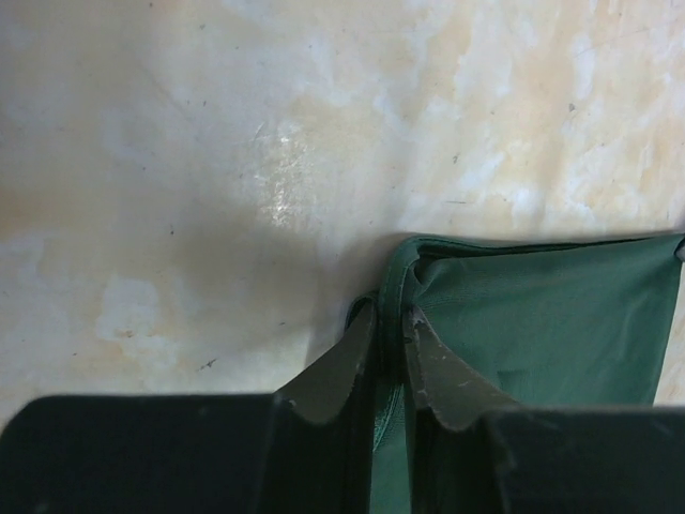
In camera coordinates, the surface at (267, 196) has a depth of 0.128 metres.
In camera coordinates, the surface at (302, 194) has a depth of 0.133 metres.
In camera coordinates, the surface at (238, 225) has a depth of 0.127 metres.
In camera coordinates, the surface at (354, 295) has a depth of 0.155 metres.
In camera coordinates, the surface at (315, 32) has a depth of 0.119 metres.
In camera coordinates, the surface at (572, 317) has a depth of 0.230 metres.
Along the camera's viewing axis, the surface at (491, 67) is 0.151 metres out.
